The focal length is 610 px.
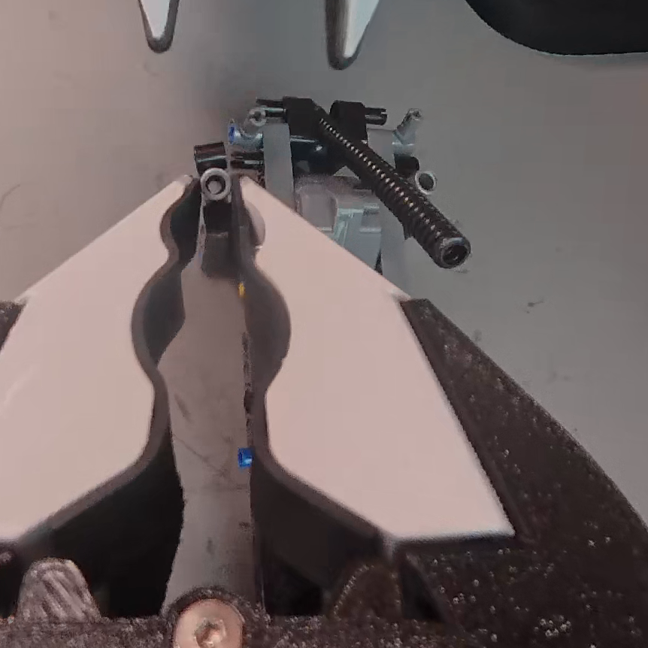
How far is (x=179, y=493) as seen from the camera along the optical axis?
0.571 ft

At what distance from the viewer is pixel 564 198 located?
27.3cm

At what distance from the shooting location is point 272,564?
7.39 inches

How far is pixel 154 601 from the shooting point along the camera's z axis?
0.17 m

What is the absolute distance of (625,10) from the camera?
0.955 feet

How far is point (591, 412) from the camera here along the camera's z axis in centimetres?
25.0
